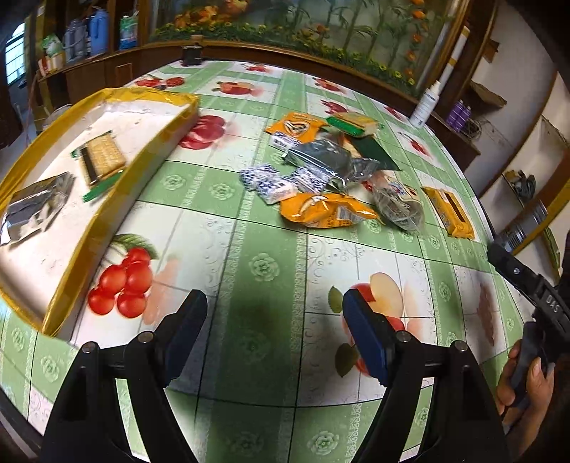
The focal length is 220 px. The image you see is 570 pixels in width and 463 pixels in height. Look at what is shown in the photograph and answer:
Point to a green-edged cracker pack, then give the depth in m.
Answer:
(355, 123), 0.238 m

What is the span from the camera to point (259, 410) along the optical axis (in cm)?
10.2

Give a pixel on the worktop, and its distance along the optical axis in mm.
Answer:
(264, 249), 169 mm

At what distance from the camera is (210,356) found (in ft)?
0.384

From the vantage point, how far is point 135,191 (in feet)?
0.523

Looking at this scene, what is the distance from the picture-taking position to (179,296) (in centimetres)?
13.4

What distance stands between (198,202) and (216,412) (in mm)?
162

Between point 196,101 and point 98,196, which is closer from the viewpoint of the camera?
point 98,196

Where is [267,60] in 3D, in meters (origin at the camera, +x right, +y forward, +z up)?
(-0.036, 0.936, 0.955)

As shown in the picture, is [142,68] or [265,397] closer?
[265,397]

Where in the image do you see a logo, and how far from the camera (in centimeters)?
(296, 126), 27.2 centimeters

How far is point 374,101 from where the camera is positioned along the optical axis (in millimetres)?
521

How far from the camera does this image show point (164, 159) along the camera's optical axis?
7.70 inches

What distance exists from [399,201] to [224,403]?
0.216 m

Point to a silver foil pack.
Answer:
(36, 208)

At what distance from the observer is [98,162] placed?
0.157m

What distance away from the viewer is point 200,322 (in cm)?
9.9

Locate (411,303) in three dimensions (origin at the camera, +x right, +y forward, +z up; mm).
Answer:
(127, 167, -65)

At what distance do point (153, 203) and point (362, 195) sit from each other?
0.708ft

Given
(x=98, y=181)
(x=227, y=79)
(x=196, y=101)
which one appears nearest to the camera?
(x=98, y=181)

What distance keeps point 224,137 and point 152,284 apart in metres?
0.189
